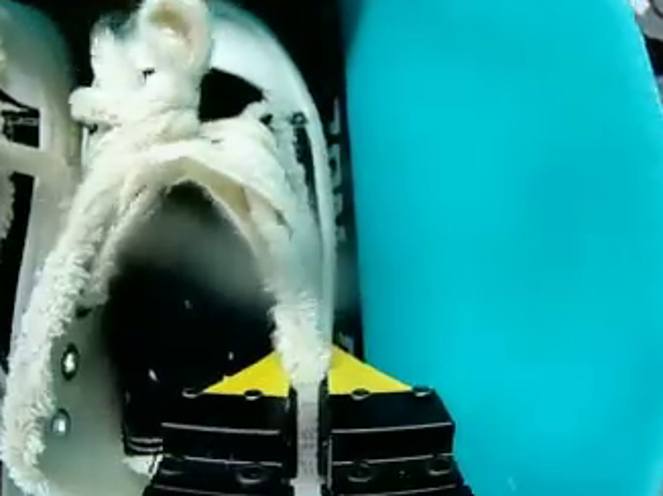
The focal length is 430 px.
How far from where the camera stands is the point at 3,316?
12.5 cm

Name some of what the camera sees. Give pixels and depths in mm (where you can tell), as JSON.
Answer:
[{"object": "box", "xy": [515, 120], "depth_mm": 86}, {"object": "shoe", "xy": [139, 151]}]

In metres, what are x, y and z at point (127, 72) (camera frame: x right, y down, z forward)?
(-0.065, -0.054, 0.117)

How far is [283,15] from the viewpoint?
7.38 inches

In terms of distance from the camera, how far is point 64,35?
15.7cm

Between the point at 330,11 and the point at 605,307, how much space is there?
180mm

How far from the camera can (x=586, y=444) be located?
7.1 cm

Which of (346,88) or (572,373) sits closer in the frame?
(572,373)

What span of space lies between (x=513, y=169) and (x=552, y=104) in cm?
1.8

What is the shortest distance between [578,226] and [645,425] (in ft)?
0.135

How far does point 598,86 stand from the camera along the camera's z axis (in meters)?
0.063

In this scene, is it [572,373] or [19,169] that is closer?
[572,373]

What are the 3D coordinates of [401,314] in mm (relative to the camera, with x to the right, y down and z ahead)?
(24, 23, 144)

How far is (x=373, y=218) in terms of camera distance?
0.160 m

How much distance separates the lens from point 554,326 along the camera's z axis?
0.265 feet

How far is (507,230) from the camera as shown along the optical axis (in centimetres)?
9.4

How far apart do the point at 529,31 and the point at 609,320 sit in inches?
2.39

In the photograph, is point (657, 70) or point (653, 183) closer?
point (653, 183)
